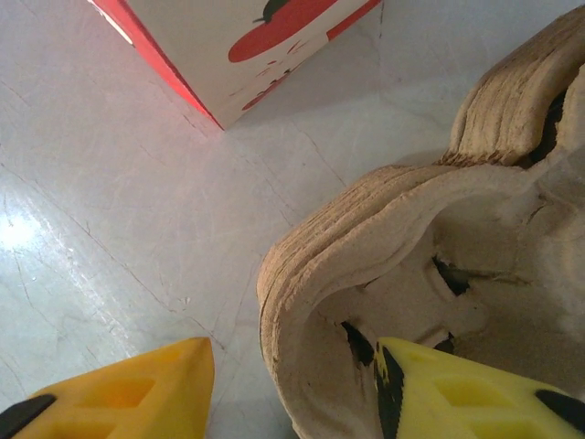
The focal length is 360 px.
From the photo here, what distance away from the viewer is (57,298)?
19.4cm

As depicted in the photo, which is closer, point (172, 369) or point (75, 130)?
point (172, 369)

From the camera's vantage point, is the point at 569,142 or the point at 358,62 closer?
the point at 569,142

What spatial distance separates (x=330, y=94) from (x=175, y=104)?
0.081 meters

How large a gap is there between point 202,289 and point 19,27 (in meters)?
0.158

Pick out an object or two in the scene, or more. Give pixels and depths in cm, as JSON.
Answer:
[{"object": "bench", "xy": [111, 183], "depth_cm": 18.7}]

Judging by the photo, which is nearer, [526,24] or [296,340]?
[296,340]

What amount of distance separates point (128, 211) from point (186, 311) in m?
0.063

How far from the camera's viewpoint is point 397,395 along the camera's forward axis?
0.076 m

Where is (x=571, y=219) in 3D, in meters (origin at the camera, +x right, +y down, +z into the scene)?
(0.087, 0.000, 0.109)

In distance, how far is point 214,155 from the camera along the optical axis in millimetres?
190

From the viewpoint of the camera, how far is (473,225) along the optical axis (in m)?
0.124

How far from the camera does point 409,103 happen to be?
0.194 m

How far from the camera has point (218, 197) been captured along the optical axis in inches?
7.59

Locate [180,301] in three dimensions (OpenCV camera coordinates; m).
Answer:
(-0.060, 0.045, 0.199)

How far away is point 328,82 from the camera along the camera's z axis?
189 millimetres

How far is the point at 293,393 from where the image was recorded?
102 millimetres

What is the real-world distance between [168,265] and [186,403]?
13.1 centimetres
